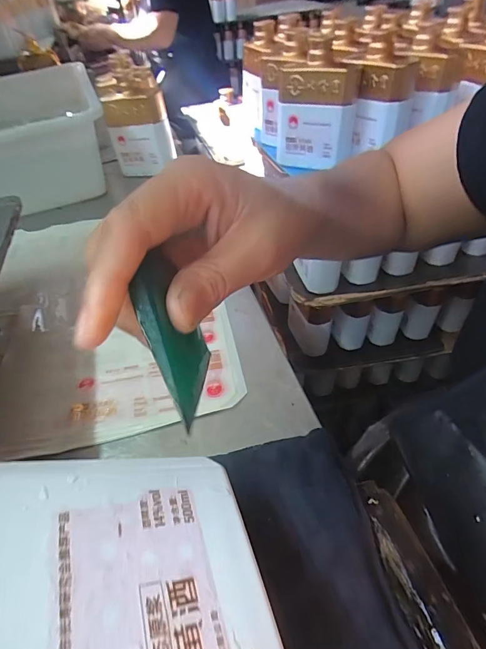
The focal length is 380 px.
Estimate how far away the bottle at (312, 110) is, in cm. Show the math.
Edge pixels: (320, 33), (315, 170)
Physical size ~ 20.8 cm
Size in pixels = sqrt((320 - 315)**2 + (170 - 33)**2) = 137 px
Distance = focal length * physical size / size in pixels = 380 * 20.8 / 137 = 57.7 cm
